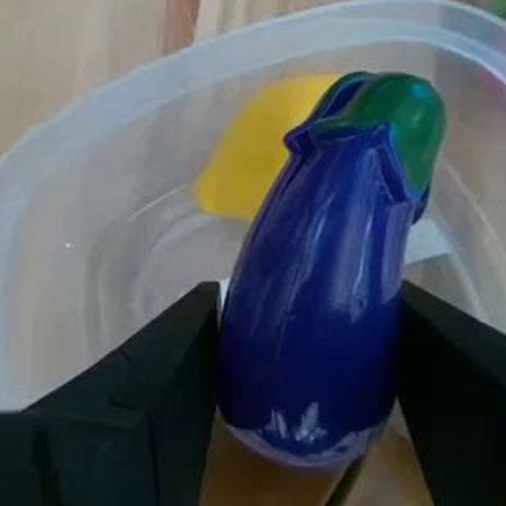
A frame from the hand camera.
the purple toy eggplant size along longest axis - 71 millimetres
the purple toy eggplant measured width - 28 millimetres
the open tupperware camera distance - 186 millimetres
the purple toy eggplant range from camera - 83 millimetres
